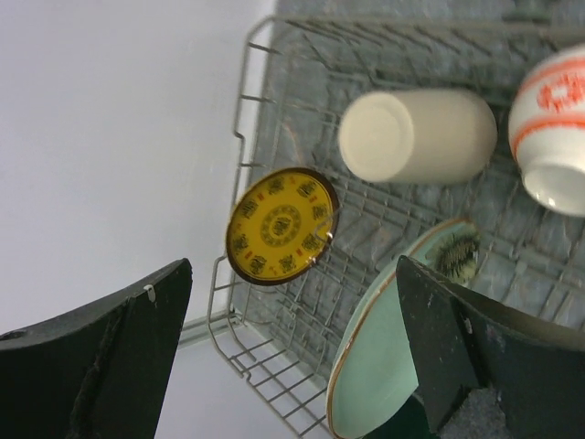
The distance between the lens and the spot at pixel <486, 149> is 11.7 inches.
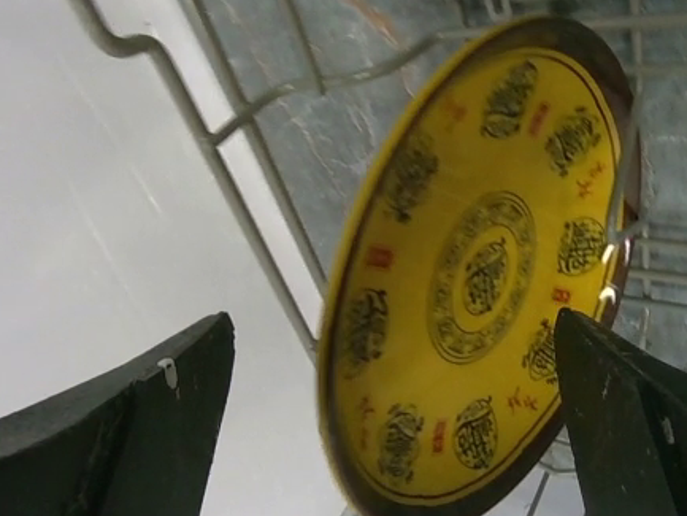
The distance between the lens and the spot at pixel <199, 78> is 12.8 inches.
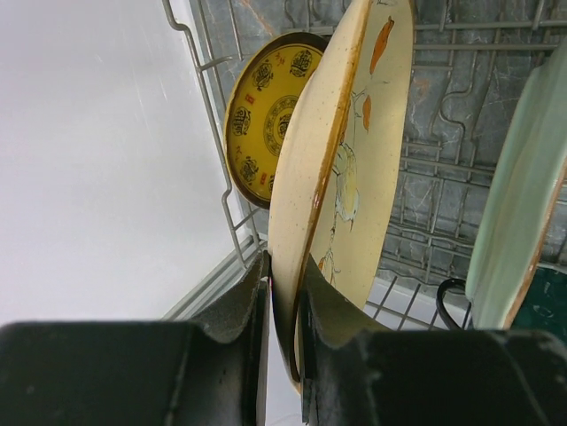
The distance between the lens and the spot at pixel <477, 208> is 12.9 inches.
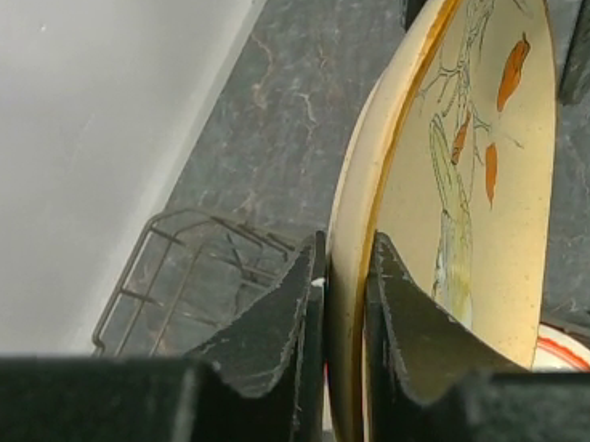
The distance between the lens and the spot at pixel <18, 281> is 23.7 inches.
